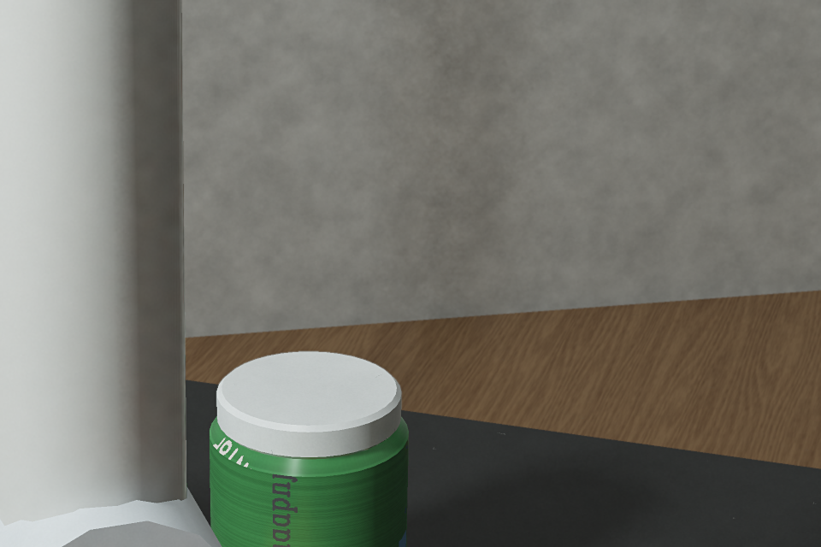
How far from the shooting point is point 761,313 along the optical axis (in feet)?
12.067

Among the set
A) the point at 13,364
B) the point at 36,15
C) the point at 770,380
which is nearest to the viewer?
the point at 36,15

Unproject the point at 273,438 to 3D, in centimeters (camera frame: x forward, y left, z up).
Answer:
(94.5, 5.4, -6.5)

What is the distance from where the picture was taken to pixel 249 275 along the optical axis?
11.606 feet

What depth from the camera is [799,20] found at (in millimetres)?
3585

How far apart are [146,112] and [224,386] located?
0.319m

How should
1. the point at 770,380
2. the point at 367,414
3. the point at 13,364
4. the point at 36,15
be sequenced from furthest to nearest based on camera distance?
the point at 770,380, the point at 367,414, the point at 13,364, the point at 36,15

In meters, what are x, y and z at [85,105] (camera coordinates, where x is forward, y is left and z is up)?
(0.659, 0.090, 0.046)

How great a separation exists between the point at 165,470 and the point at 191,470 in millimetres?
438

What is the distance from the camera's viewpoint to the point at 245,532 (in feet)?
3.161

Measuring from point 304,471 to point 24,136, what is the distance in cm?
31.2

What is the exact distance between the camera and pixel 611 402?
3368mm

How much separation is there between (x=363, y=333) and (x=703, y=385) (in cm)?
51.8

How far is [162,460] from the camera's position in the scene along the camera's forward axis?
0.713m

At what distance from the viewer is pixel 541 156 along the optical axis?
3.573 m

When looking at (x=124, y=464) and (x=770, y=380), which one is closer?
(x=124, y=464)

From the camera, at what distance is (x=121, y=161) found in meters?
0.668

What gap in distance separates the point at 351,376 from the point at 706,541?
0.210 meters

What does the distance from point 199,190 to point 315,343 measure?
0.288m

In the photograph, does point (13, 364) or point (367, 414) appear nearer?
point (13, 364)

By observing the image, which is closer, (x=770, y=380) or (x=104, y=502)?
(x=104, y=502)

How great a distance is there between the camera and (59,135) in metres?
0.661

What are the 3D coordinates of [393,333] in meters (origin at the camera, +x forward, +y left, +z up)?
(3.579, 0.025, -0.090)
